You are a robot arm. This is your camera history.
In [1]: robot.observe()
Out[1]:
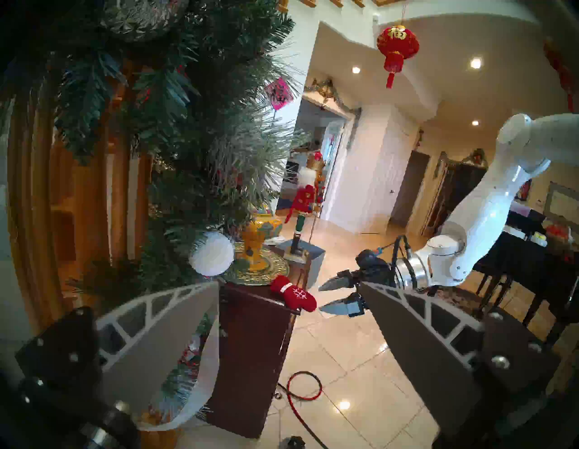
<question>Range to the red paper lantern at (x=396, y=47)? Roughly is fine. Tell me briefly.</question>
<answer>It's roughly 1.7 m from the lens.</answer>
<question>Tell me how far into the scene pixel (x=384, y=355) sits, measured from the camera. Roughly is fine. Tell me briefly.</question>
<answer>Estimated at 1.3 m.</answer>
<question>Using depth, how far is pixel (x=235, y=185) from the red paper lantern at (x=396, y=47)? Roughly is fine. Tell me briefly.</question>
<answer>approx 2.4 m</answer>
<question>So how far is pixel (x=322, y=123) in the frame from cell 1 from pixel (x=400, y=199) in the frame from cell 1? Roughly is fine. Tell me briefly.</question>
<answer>Somewhere around 2.8 m.</answer>
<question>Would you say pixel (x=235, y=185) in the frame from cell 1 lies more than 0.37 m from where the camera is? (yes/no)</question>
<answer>No.</answer>
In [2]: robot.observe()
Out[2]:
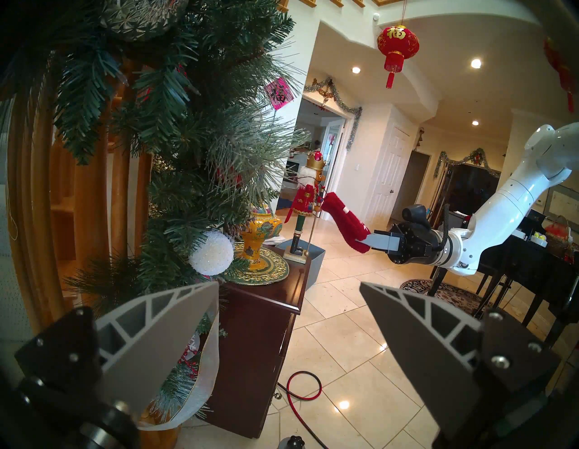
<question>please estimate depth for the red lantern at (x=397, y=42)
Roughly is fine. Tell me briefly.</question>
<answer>Looks like 1.7 m.</answer>
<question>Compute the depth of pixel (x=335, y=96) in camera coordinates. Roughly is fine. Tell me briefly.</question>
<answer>3.5 m.</answer>
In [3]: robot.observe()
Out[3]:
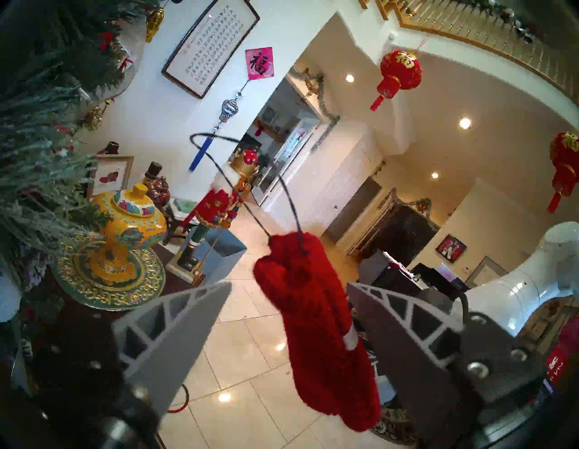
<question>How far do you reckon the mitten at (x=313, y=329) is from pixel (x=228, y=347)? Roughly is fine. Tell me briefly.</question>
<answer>Just about 1.4 m.</answer>
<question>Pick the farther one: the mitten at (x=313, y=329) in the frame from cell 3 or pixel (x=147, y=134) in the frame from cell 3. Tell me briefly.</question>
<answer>Pixel (x=147, y=134) in the frame from cell 3 is the more distant one.</answer>
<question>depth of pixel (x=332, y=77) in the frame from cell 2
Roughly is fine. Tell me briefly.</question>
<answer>It's 3.2 m away.</answer>
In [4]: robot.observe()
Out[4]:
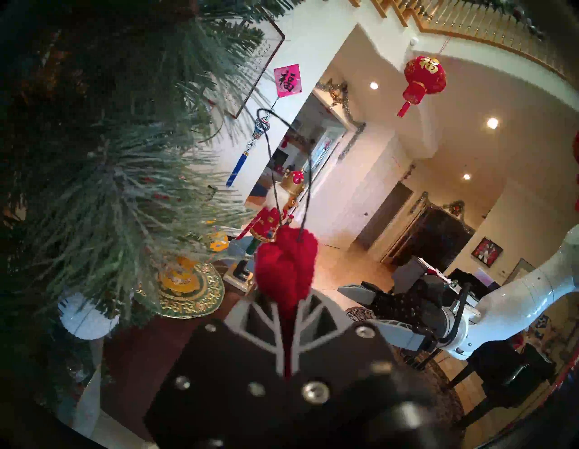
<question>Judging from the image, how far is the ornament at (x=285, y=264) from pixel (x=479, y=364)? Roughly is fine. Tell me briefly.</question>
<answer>1.9 m or so.</answer>
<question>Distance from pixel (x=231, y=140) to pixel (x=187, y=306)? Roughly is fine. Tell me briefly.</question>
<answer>About 1.5 m.</answer>
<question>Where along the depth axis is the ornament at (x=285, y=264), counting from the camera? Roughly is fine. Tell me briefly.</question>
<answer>The depth is 0.1 m.</answer>
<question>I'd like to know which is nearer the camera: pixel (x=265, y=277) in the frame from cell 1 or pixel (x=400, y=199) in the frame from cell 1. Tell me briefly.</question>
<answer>Going with pixel (x=265, y=277) in the frame from cell 1.</answer>
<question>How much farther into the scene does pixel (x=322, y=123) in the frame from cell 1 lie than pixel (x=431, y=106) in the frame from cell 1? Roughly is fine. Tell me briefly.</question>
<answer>1.0 m more distance.</answer>
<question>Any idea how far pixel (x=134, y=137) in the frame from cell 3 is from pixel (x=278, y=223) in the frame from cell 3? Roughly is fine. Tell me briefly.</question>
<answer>Roughly 2.9 m in a straight line.</answer>
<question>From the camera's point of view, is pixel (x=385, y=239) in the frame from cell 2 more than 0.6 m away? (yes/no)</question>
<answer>No.</answer>
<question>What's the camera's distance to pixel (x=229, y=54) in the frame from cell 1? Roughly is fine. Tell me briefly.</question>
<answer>Looks like 0.2 m.</answer>
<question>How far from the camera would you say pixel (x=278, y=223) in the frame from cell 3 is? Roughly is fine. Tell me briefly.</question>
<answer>It's about 4.0 m away.</answer>
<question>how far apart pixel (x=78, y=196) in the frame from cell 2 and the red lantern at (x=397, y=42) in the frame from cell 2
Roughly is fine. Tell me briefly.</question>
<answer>Somewhere around 2.5 m.</answer>
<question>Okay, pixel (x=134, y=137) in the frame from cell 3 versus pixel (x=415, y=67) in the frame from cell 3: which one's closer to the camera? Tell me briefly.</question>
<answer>pixel (x=134, y=137) in the frame from cell 3</answer>
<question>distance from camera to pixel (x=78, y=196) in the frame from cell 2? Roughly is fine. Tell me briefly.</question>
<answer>It's about 0.2 m away.</answer>
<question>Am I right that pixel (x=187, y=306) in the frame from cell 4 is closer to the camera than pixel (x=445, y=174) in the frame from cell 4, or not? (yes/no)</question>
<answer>Yes.</answer>
